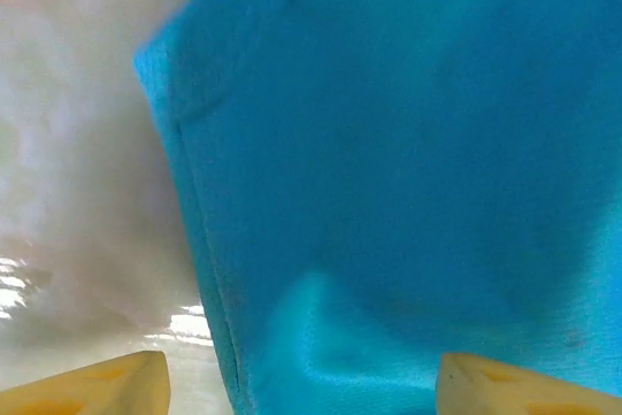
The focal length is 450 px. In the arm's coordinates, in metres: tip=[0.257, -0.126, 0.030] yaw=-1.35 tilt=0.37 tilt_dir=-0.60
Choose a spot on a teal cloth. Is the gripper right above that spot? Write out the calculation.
Teal cloth: at (409, 120)
Spot straight below the gripper: (286, 315)
Error right in the image ≈ 0.029 m
Error up in the image ≈ 0.046 m
Image right, in the arm's axes = (cos(yaw), sin(yaw)) = (cos(-1.35), sin(-1.35)) = (0.219, -0.976)
Image up, in the arm's axes = (-sin(yaw), cos(yaw)) = (0.976, 0.219)
Move = error right * image right + error up * image up = 0.029 * (0.219, -0.976) + 0.046 * (0.976, 0.219) = (0.051, -0.018) m
Goal = tip + move = (0.257, -0.126) + (0.051, -0.018) = (0.308, -0.144) m
Length of the move = sqrt(0.051^2 + (-0.018)^2) = 0.054 m
Lined up (within 0.02 m)? 0.054 >= 0.02, so no
